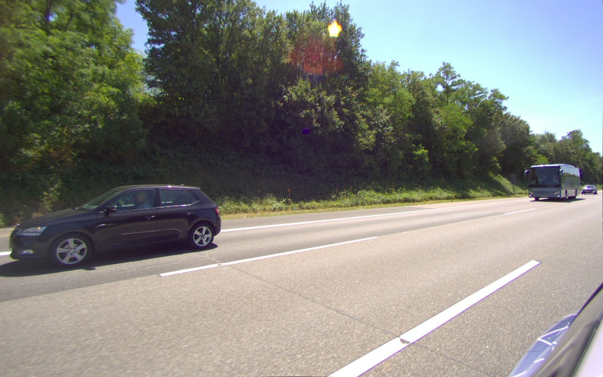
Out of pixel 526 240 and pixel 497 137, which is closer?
pixel 526 240

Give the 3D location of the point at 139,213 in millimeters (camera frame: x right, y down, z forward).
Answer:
(-3190, 554, 6296)

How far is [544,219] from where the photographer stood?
13141mm

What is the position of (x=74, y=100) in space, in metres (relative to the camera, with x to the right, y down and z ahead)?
(-10.74, -3.90, 15.02)

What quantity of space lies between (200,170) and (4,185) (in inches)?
343

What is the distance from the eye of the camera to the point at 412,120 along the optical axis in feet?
122

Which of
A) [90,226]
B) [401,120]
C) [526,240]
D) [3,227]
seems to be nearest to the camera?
[90,226]

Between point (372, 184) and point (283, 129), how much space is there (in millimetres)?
9392

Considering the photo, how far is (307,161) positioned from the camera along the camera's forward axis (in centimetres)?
2458

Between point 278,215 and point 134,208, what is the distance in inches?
354

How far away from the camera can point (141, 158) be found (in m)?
17.4

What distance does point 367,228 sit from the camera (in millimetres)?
10480

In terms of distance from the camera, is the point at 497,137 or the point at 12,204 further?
the point at 497,137

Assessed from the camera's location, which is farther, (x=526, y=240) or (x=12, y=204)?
(x=12, y=204)

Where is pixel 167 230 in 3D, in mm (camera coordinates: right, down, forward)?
(-2791, 931, 6680)

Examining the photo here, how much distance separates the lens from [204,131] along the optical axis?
21197mm

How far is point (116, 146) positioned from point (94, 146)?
129cm

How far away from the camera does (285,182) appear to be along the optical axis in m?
21.6

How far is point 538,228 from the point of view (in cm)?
1054

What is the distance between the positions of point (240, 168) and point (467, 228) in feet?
46.8

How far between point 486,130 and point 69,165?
53142 mm

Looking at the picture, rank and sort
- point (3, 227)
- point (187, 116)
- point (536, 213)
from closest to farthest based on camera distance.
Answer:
point (3, 227) < point (536, 213) < point (187, 116)

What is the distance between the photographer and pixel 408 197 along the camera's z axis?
26475 millimetres
